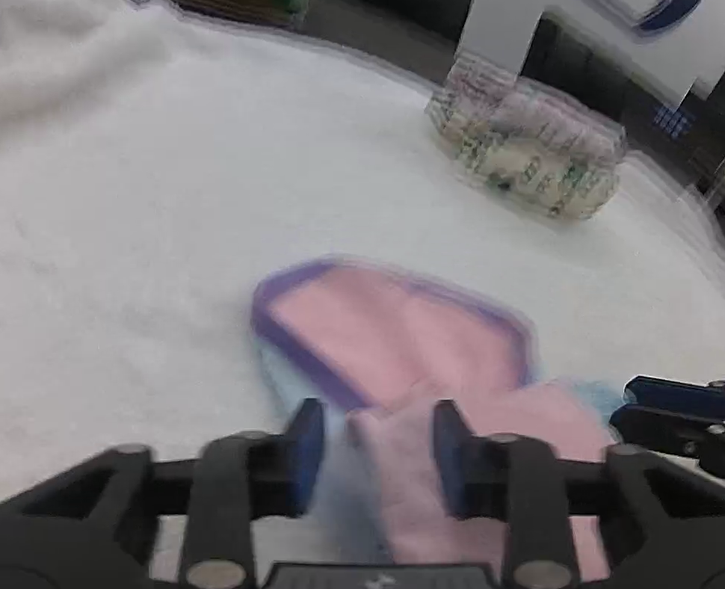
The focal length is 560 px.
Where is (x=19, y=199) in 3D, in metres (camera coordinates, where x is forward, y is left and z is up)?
(0.216, 0.156, 0.042)

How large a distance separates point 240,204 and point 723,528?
27.3 centimetres

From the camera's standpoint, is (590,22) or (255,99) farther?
(590,22)

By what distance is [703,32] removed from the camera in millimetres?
2909

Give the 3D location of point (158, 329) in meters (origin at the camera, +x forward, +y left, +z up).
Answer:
(0.207, 0.079, -0.014)

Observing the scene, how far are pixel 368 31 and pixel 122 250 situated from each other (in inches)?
27.47

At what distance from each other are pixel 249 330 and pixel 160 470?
13.8cm

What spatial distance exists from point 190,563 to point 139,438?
0.384ft

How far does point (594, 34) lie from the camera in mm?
2801

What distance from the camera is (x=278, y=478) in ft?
0.321

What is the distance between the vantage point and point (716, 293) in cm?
65.7

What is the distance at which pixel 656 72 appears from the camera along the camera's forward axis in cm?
308.2

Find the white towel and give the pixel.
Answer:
(6, 227)

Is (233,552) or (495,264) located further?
(495,264)

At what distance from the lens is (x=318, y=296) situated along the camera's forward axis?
268mm

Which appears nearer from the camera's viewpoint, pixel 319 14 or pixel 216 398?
pixel 216 398

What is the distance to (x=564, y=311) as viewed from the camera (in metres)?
0.380

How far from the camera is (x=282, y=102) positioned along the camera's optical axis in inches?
16.63
